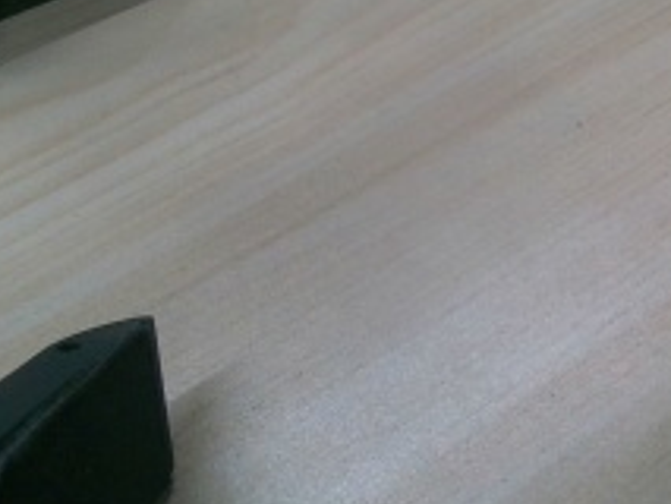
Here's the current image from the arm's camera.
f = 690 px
The spot at (x=537, y=407) is at a depth of 9.9 cm.
Of the spot at (x=426, y=335) and the spot at (x=348, y=42), the more remote from the camera is the spot at (x=348, y=42).
As the crow flies, the spot at (x=603, y=212) to the spot at (x=537, y=407) is 3.8 cm.
The spot at (x=603, y=212) has a depth from the camera of 11.4 cm.
Seen from the camera, the spot at (x=600, y=414) lies at a depth of 9.7 cm.
Relative to the camera, the spot at (x=401, y=322) sits at a depth of 10.9 cm.
